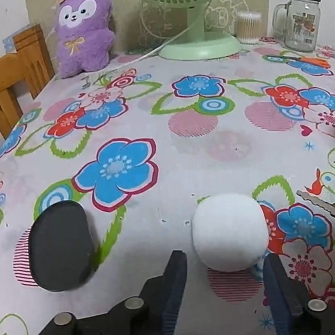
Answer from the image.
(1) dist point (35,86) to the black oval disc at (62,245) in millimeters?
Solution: 534 millimetres.
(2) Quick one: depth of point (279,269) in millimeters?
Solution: 93 millimetres.
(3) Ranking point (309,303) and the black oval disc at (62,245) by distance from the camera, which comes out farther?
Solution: The black oval disc at (62,245).
